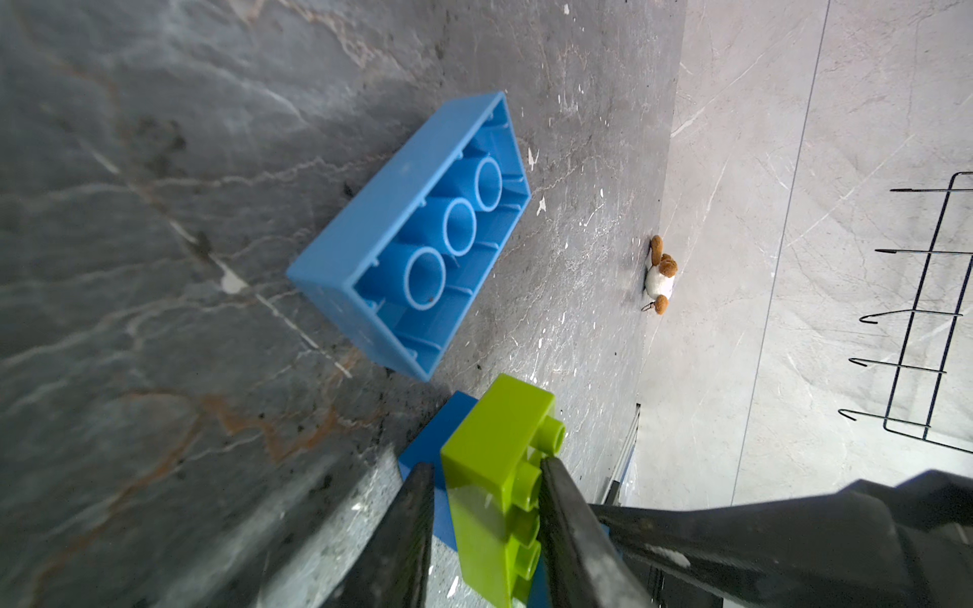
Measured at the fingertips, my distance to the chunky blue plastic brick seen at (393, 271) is 6.3 cm.
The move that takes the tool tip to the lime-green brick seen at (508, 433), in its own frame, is 0.6 cm to the right, 1.5 cm up and 0.3 cm forward.
